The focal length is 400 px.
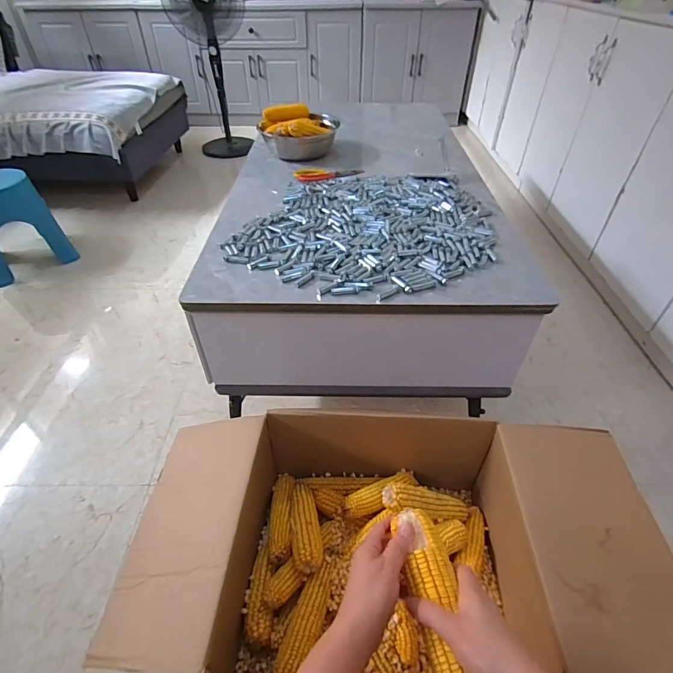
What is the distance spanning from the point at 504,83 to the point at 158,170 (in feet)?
6.781

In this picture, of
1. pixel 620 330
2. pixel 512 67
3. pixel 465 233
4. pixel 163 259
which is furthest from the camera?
pixel 512 67

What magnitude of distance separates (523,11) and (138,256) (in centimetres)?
221.2

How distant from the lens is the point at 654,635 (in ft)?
1.700

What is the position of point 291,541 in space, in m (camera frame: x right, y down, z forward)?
(-0.082, 0.377, 0.743)

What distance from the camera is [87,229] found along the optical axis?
79.80 inches

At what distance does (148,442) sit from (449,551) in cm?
78.4

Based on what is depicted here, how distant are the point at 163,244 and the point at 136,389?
84.0 centimetres

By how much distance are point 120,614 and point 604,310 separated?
1.624 metres

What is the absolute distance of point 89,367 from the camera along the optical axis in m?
1.270

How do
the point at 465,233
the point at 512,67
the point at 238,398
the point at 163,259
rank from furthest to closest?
the point at 512,67 > the point at 163,259 > the point at 238,398 > the point at 465,233

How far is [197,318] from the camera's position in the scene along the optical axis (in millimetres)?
795

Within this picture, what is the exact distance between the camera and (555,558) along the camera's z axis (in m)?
0.587

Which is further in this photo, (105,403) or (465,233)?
(105,403)

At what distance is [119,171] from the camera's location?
2.013m

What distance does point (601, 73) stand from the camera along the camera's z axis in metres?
1.449

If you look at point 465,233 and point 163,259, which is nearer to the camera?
point 465,233

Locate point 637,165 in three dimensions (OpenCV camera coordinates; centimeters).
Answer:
(96.3, -54.6, 129.4)

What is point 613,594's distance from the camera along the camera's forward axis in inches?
21.77

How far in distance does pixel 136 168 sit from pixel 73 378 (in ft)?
4.365

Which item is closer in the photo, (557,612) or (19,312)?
(557,612)

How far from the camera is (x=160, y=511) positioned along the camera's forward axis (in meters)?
0.722

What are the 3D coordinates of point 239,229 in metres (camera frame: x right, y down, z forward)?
(-0.221, -0.245, 0.923)
